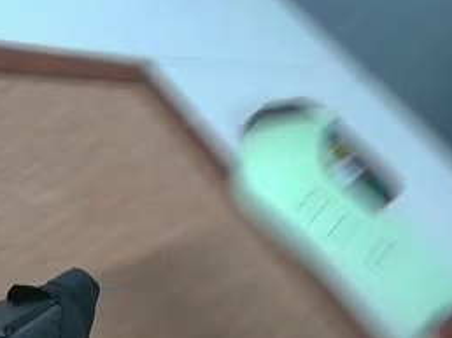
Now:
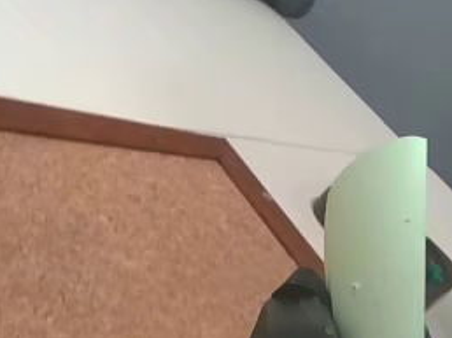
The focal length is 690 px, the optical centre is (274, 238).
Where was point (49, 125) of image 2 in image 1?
out of view
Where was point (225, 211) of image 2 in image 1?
[145, 137]
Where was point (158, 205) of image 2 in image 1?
[71, 136]
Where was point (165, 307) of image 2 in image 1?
[78, 240]
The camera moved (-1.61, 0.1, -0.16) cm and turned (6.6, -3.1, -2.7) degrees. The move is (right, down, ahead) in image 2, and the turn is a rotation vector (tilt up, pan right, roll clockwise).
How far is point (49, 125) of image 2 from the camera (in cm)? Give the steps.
Match in image 1: out of view, so can't triangulate
Estimated depth ≈ 26.2 cm
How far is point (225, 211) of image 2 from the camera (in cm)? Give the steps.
Match in image 1: (145, 137)
Lens distortion: small
Without the rotation = (145, 137) rotated by (-6.6, 3.1, 2.7) degrees = (187, 213)
Shift in x = 187 − 225 = -38 px
Pixels from centre = 187 − 274 = -87 px
Depth = (focal length × move right − pixels from centre × move ahead) ÷ shift = (690 × (-1.61) − (-87) × (-0.16)) ÷ (-38) = (-1110.9 − 13.92) ÷ (-38) = -1124.82 ÷ (-38) = 29.6 cm
